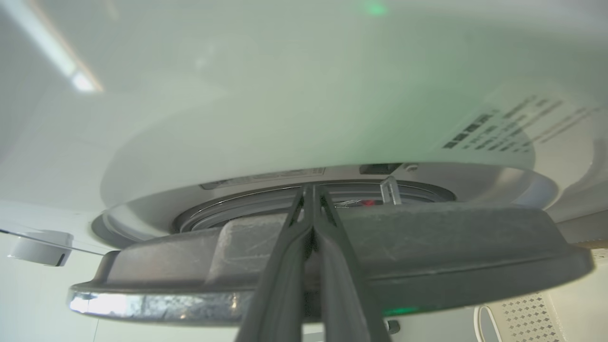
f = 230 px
the spot at <539, 328> camera distance ... 372 mm
distance from camera to the spot at <558, 319> ... 367 mm
depth to the spot at <509, 312> ... 387 mm
